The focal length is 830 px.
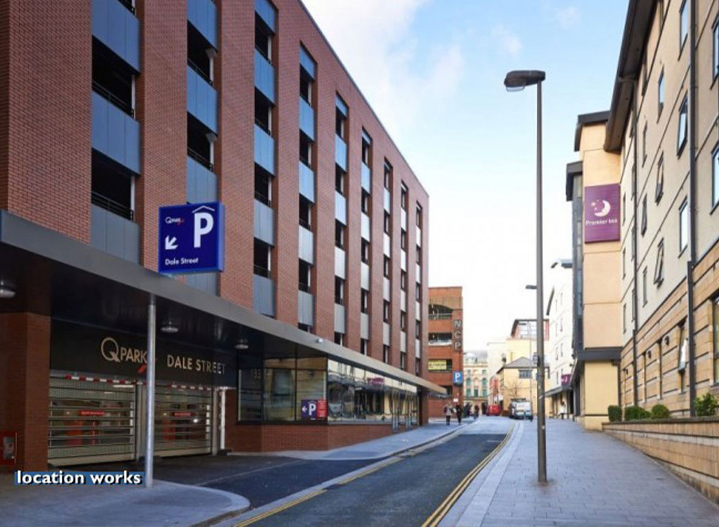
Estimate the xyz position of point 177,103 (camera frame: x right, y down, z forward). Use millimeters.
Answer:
(-4868, -4265, 22047)

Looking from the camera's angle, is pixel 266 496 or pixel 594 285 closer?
pixel 266 496

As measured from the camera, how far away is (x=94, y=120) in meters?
18.3

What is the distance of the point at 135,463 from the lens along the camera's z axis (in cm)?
2253

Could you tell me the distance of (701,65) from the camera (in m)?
20.2

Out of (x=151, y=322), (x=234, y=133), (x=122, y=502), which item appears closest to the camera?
(x=122, y=502)

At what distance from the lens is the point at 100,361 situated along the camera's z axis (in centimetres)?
2136

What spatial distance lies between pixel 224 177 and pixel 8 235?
44.1 ft

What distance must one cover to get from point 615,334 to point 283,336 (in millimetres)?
26648

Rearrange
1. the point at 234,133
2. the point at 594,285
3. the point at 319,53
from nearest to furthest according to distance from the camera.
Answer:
the point at 234,133, the point at 319,53, the point at 594,285

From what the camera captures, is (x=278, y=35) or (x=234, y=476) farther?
(x=278, y=35)

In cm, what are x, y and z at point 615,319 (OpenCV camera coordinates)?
(1420, 314, 4588)

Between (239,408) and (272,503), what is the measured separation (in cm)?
1463

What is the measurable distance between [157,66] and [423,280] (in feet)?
132

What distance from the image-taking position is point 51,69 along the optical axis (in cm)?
1634

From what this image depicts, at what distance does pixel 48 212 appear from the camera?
16188 millimetres

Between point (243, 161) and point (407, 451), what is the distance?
12813 millimetres

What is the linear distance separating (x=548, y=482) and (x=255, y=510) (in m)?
6.67

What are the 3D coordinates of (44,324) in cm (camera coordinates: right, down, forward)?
(-692, 133, 1817)

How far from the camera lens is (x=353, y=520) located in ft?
43.2

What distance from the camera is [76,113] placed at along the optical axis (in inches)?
682

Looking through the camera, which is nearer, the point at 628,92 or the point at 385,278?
the point at 628,92

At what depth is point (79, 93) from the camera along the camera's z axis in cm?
1742
